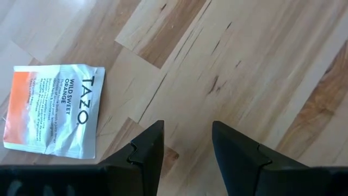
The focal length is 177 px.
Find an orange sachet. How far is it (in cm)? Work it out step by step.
Position in the image: (51, 111)
Edges: (48, 153), (59, 64)
Size in the image = √((59 - 48)² + (153 - 64)²) = 90 px
True size ≈ 6.5 cm
Depth = focal length · true size / size in the image = 177 · 6.5 / 90 = 12.8 cm
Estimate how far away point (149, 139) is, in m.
0.078
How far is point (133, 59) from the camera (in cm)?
12.7
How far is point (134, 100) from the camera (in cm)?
12.3
